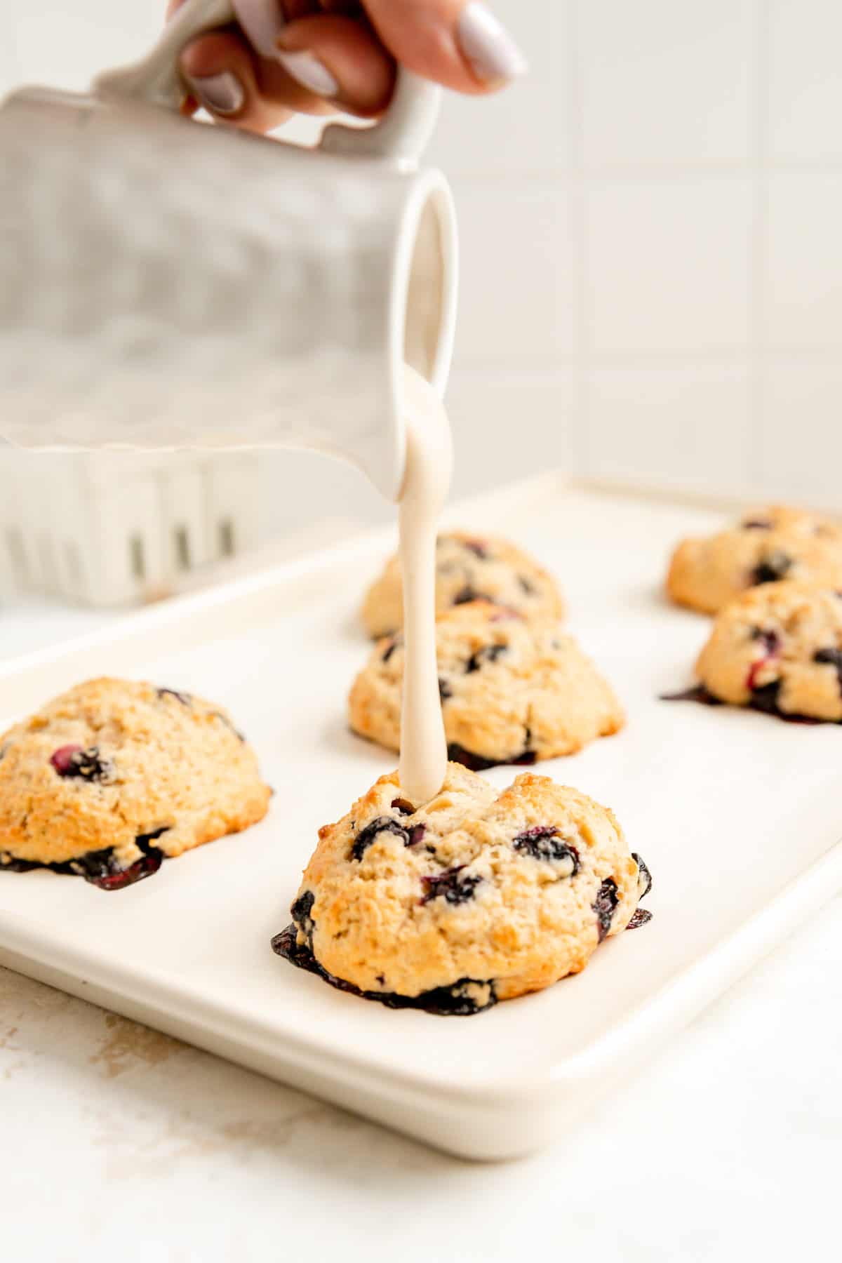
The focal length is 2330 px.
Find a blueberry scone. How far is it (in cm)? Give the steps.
Pixel: (462, 892)
Edge pixels: (273, 941), (644, 865)
Span in pixels = √((644 - 273)² + (941 - 865)²) = 379 px
Physical span ≈ 8.0 cm
Distance = focal length · physical span / span in pixels = 2330 · 8.0 / 379 = 49.2 cm
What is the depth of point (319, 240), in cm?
42.4
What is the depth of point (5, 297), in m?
0.42
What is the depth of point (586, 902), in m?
0.49
